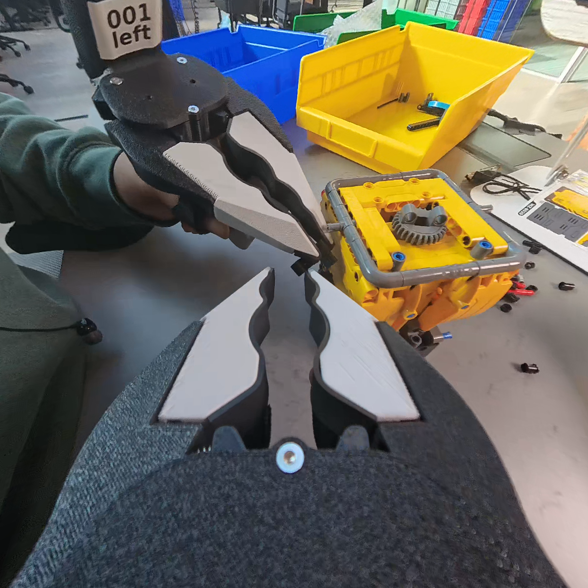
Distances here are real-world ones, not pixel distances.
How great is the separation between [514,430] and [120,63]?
0.341 meters

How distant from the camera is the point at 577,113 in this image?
220.3 cm

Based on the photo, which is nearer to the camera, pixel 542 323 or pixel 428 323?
pixel 428 323

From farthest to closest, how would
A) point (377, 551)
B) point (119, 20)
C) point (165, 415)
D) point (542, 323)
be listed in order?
point (542, 323)
point (119, 20)
point (165, 415)
point (377, 551)

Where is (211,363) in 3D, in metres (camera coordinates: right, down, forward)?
(-0.026, 0.022, 0.077)

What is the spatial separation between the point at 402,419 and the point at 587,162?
0.577 metres

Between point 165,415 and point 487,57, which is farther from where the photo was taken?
point 487,57

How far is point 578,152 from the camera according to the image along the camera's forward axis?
0.404 meters

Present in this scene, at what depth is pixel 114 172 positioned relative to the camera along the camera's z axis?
193 mm

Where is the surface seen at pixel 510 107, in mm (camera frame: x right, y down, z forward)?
(1977, -1703, 2306)

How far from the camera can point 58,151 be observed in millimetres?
209

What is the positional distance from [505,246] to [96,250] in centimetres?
36.2

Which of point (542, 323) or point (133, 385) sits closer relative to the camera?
point (133, 385)

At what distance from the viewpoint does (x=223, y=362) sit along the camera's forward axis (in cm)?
7.7

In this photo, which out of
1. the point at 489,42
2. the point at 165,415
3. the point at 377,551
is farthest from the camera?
the point at 489,42

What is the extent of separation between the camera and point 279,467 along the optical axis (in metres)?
0.050

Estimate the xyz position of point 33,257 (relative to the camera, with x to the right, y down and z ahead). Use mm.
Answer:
(-287, -39, 275)

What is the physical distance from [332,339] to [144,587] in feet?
0.221

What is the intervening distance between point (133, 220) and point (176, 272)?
0.061m

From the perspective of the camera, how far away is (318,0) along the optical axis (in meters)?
2.766

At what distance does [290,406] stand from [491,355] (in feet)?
0.552

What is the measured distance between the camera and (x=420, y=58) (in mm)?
462

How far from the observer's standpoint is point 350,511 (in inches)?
1.73
